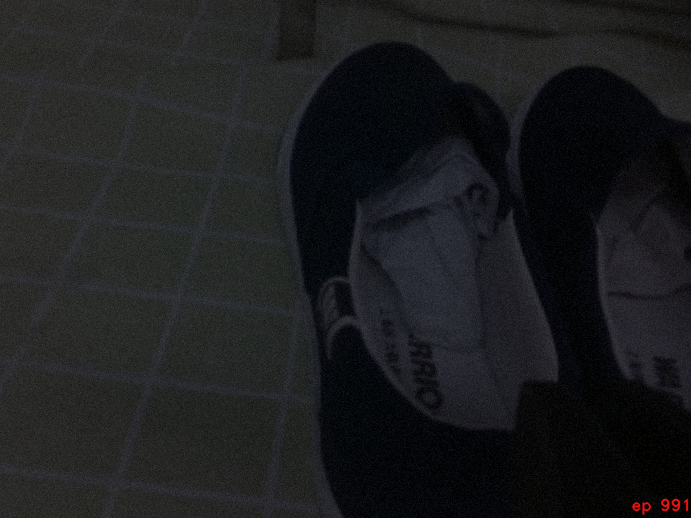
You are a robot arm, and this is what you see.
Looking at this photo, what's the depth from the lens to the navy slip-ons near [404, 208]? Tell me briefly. Maybe 253 mm.
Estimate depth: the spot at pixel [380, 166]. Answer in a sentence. The camera is 255 mm from the spot at pixel [380, 166].
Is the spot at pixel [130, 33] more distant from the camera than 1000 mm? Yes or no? no
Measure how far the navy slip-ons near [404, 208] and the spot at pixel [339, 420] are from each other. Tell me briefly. approx 83 mm
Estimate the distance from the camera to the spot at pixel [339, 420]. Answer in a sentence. That's 209 mm.
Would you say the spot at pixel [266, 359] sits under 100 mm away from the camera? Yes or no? no
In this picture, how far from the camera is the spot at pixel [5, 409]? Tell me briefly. 232 mm or so.
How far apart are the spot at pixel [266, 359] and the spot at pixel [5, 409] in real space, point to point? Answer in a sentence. It's about 91 mm.
